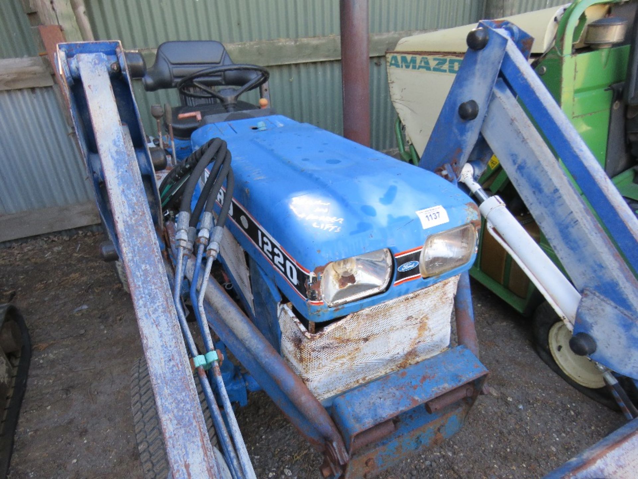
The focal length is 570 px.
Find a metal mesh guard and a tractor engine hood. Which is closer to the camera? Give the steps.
Metal mesh guard: pixel (369, 340), depth ≈ 153.1 cm
Tractor engine hood: pixel (329, 207), depth ≈ 138.9 cm
Depths: 138.9 < 153.1
Closer: tractor engine hood
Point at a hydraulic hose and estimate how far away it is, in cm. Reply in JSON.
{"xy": [210, 183], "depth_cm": 151.6}
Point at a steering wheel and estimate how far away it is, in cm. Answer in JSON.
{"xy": [225, 93], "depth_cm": 234.8}
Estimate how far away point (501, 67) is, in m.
1.75
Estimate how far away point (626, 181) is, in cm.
237.5
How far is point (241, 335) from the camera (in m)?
1.50
